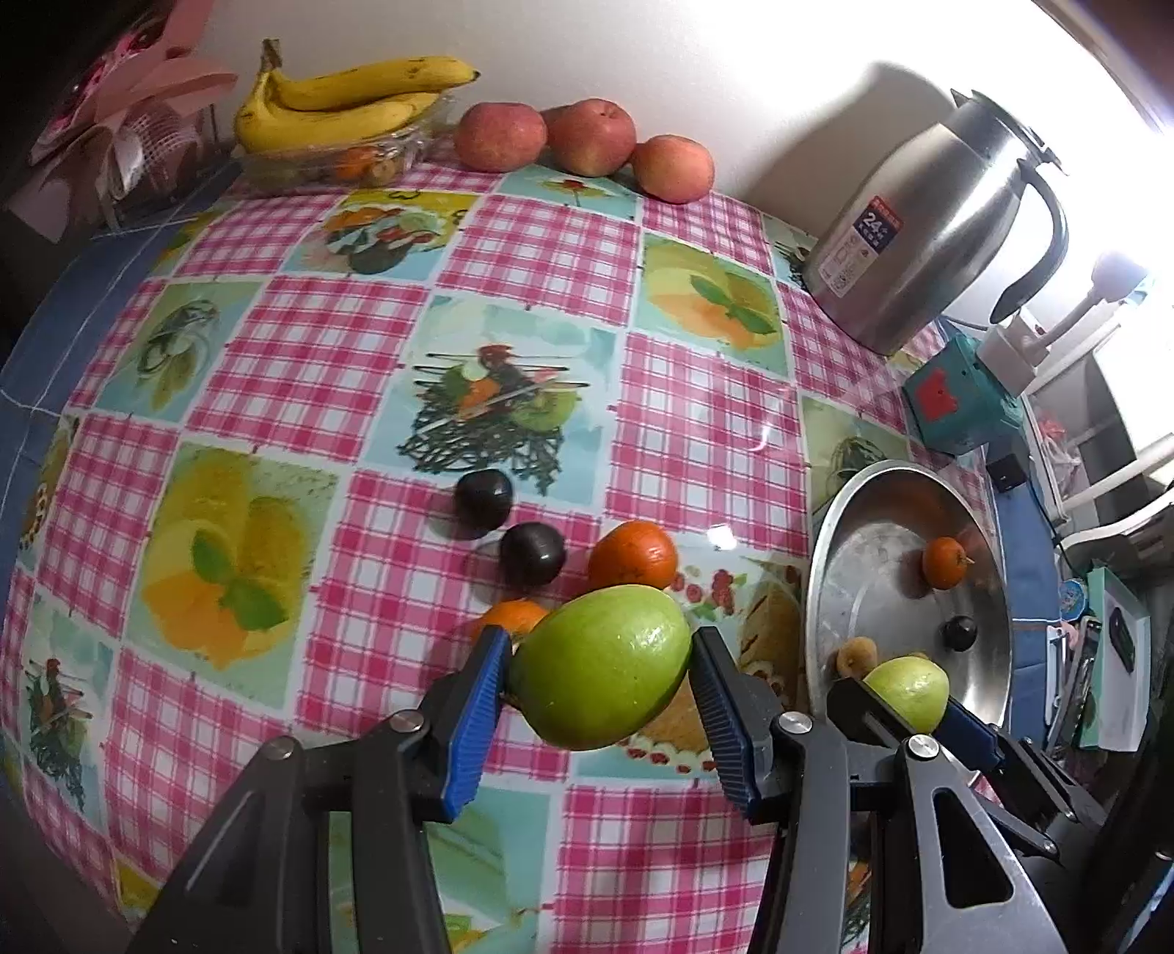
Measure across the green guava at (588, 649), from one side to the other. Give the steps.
Physical size ≈ 3.6 cm
Edges: (552, 611), (655, 719)
Size in the image = √((655 - 552)² + (719 - 611)²) = 149 px
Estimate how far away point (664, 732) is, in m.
0.19
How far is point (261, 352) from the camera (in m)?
0.20
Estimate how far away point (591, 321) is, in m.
0.25
